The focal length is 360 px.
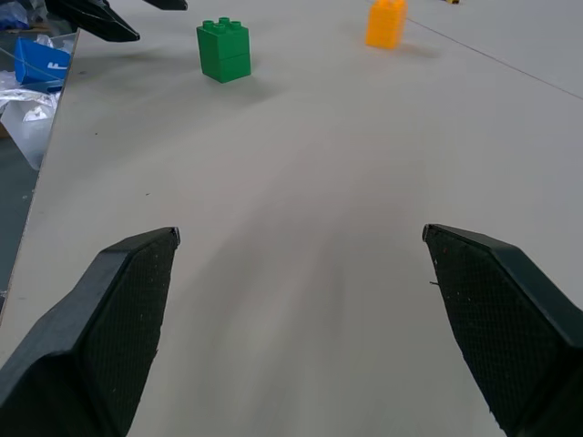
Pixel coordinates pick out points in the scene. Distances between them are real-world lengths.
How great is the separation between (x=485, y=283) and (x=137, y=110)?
26.3 cm

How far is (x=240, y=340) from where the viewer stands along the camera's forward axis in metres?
0.136

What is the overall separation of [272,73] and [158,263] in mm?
271

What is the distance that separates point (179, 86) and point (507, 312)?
0.290 m

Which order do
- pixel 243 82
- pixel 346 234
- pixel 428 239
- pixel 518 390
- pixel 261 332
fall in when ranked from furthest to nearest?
pixel 243 82 > pixel 346 234 > pixel 261 332 > pixel 428 239 > pixel 518 390

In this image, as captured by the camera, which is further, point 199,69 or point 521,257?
point 199,69

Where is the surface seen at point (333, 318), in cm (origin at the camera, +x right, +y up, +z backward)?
(1.9, -4.0, -14.4)

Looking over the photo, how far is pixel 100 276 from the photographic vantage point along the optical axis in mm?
67

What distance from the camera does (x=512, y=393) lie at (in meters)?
0.066

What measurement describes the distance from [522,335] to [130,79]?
32.8 centimetres

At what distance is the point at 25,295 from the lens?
14.8 cm

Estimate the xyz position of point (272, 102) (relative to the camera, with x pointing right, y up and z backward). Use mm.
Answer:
(-11, 90, -279)

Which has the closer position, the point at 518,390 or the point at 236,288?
the point at 518,390

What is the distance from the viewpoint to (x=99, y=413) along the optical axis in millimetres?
60

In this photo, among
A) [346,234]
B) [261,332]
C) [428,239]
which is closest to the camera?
[428,239]

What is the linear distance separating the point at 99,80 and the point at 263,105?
0.148 m

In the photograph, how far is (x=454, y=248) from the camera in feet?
0.289

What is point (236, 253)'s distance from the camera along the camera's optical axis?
16.7cm

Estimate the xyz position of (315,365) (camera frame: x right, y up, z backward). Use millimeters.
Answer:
(11, -54, -130)

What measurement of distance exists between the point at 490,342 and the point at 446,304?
0.066 feet

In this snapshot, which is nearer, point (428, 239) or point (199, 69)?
point (428, 239)

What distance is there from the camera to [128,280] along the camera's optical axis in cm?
7.0

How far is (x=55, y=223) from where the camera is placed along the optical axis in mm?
179
